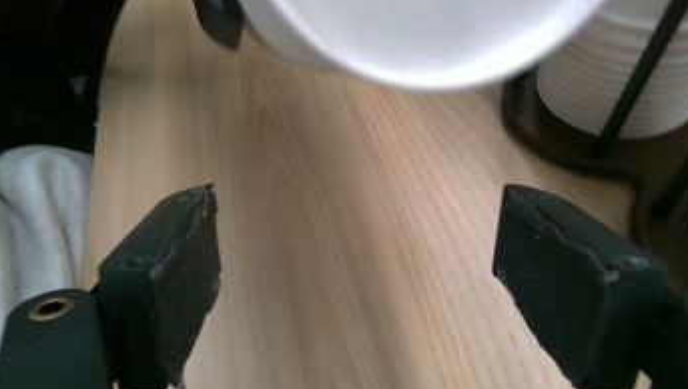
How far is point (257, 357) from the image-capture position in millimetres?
206

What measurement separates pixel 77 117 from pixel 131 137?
2.83 inches

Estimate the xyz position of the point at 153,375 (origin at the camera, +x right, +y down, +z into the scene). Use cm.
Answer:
(-3.0, 2.9, 6.7)

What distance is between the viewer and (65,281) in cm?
23.5

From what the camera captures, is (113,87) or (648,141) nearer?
(648,141)

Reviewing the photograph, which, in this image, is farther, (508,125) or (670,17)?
(508,125)

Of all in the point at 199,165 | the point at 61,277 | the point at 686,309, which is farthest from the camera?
the point at 199,165

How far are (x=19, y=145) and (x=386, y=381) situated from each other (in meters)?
0.316

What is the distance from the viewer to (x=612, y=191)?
0.220 meters

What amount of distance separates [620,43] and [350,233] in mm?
146

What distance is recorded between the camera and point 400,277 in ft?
0.704

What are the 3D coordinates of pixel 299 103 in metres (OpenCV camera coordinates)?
(-0.030, -0.062, 0.293)

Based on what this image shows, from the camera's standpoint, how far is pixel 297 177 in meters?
0.260

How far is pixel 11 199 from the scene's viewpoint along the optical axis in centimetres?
27.6

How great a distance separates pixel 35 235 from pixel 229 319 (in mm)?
140

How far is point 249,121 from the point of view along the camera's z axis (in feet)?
0.962

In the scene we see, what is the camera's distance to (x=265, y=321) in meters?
0.215

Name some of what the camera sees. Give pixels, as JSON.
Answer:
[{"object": "cup", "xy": [418, 11]}]
